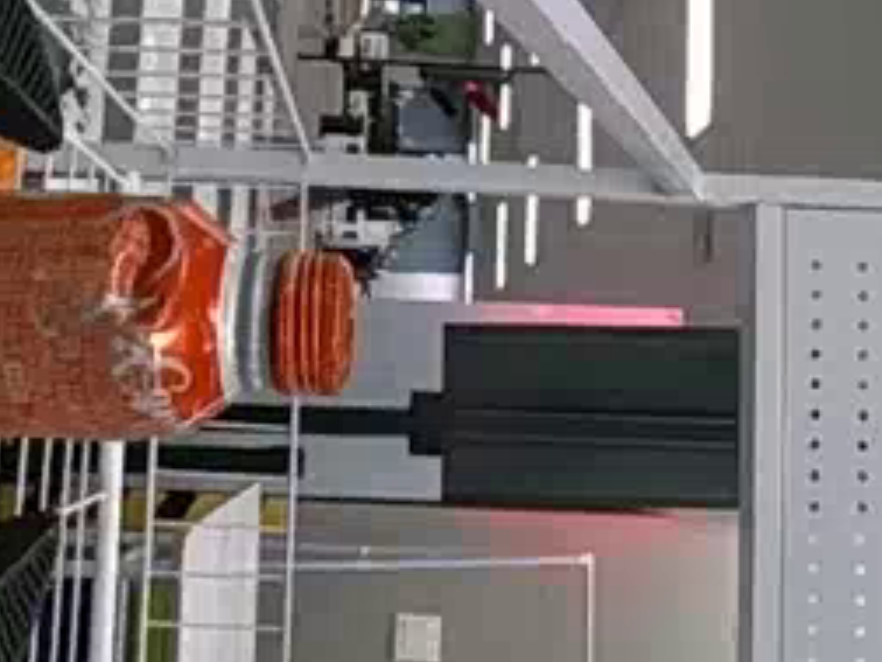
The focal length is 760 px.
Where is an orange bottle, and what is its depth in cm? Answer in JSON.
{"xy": [75, 316], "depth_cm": 17.1}
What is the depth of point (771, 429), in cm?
39.6
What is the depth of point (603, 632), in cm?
197.1
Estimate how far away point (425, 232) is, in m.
8.840
